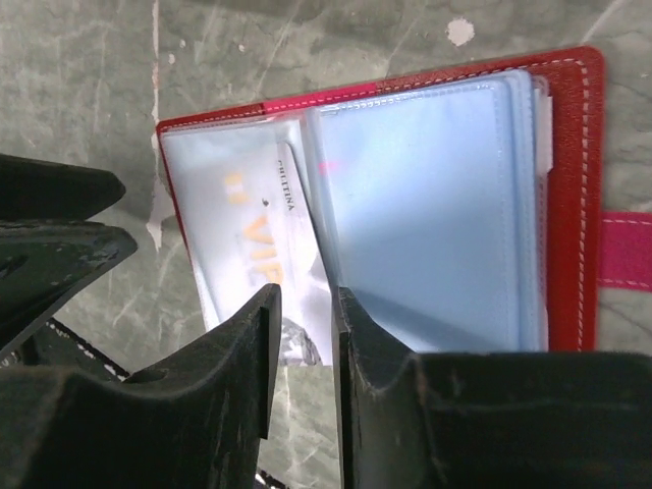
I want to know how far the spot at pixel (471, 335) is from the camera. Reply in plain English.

Looks like 0.136 m.

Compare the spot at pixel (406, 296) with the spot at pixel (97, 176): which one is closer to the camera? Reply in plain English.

The spot at pixel (406, 296) is closer to the camera.

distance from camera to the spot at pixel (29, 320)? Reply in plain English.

It's about 0.157 m away.

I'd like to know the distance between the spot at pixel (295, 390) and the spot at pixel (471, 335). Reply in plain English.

Approximately 0.096 m.

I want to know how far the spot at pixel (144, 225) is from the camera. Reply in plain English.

Estimated at 0.217 m.

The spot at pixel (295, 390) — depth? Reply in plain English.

Its depth is about 0.201 m.

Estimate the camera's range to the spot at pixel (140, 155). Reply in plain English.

Maybe 0.201 m.

